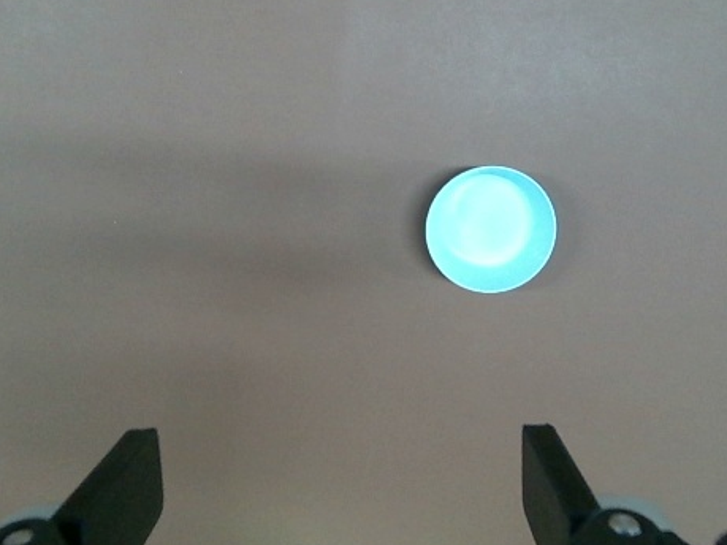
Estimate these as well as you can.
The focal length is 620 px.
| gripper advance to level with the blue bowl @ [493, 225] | 0.430 metres |
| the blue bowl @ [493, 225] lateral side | right |
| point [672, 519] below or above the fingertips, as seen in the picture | below |
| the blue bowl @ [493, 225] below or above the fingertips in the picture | above |
